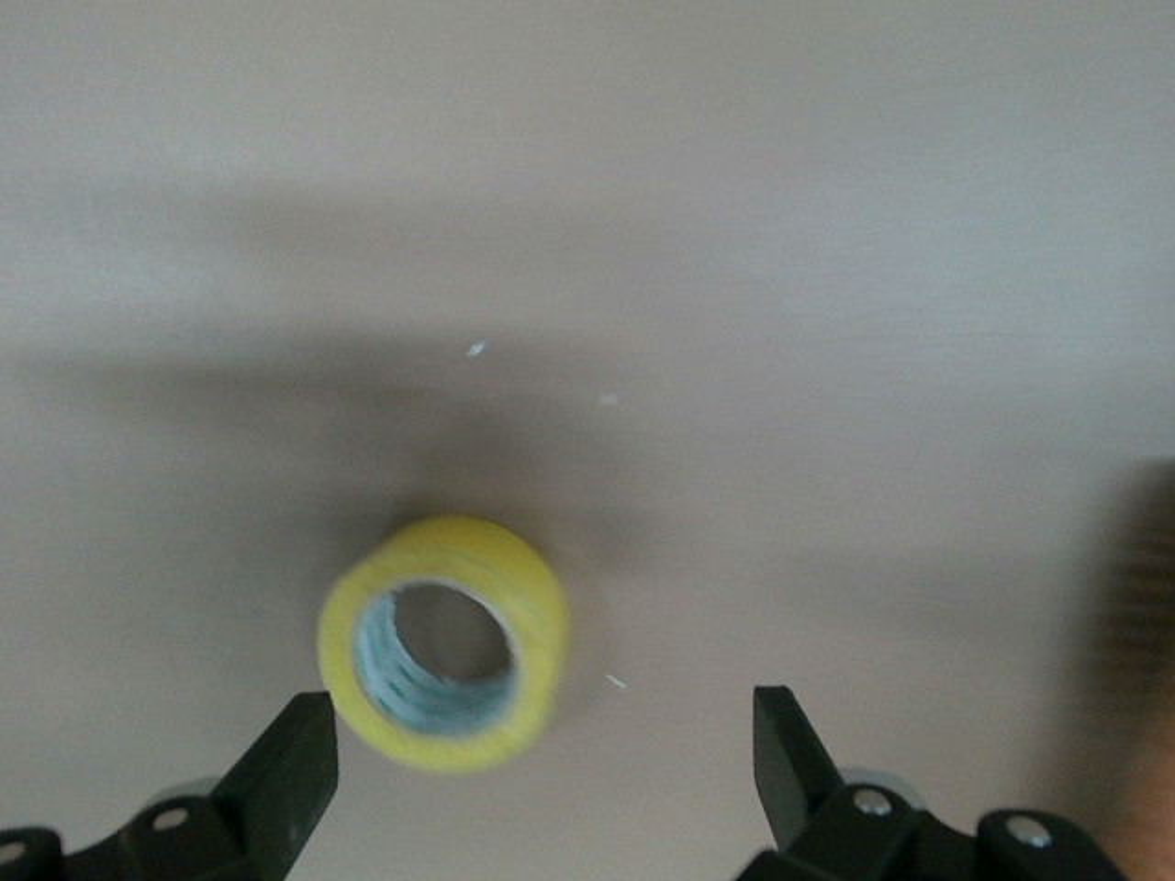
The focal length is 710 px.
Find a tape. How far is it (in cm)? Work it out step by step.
Position in the image: (423, 725)
Edges: (351, 726), (549, 572)
Size in the image = sqrt((549 - 351)^2 + (726 - 572)^2) = 251 px
Actual size: about 11.3 cm
Depth = focal length * actual size / size in the image = 710 * 11.3 / 251 = 32.0 cm
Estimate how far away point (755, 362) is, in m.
0.324
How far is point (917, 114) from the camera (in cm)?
30.0
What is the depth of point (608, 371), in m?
0.330
